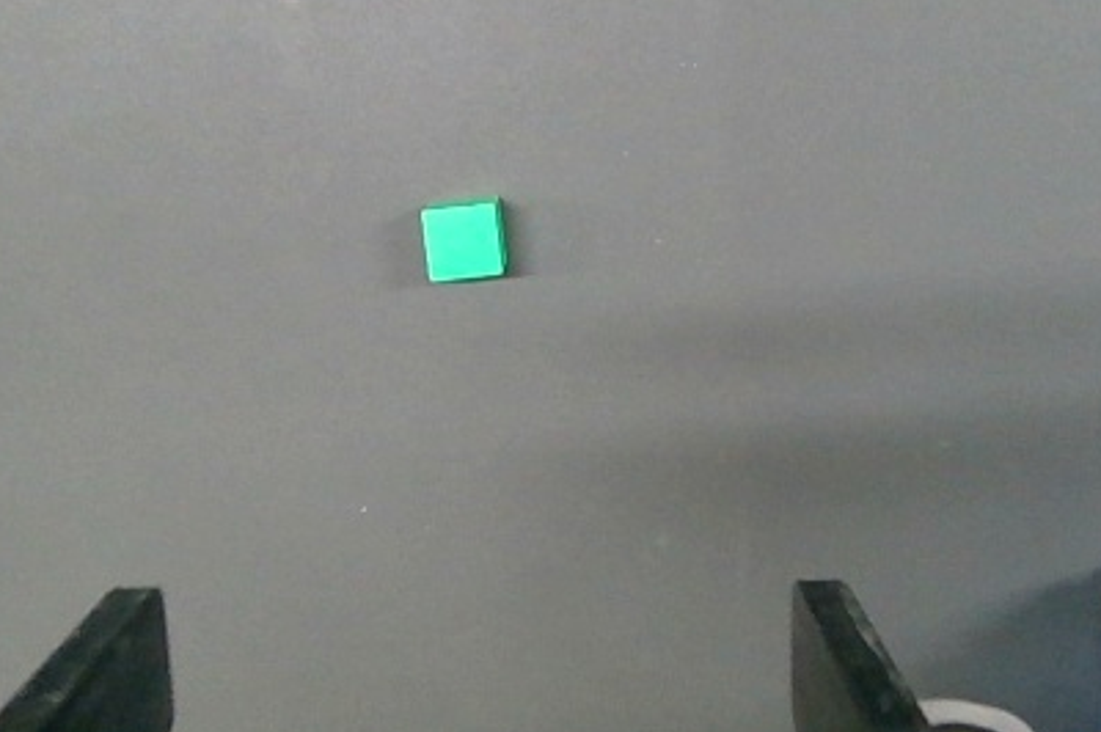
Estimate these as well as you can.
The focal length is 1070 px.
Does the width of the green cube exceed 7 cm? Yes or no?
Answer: no
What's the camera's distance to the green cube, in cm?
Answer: ~53.1 cm
